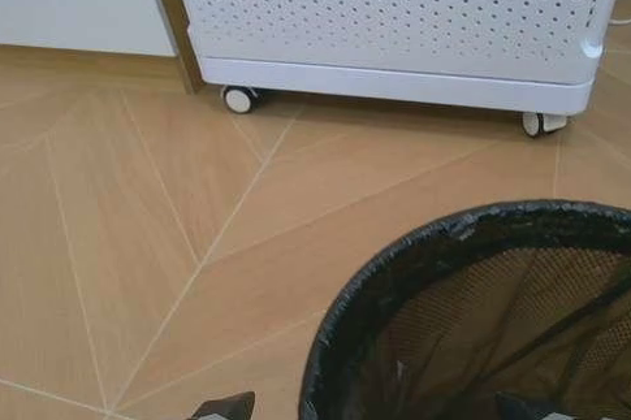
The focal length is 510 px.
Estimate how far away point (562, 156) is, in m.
0.68
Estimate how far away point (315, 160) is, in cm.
72.9
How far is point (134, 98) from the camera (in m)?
0.88
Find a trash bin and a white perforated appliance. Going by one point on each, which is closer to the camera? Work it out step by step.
Trash bin: pixel (505, 315), depth ≈ 31.6 cm
White perforated appliance: pixel (505, 37), depth ≈ 59.8 cm
Depths: 31.6 < 59.8
Answer: trash bin
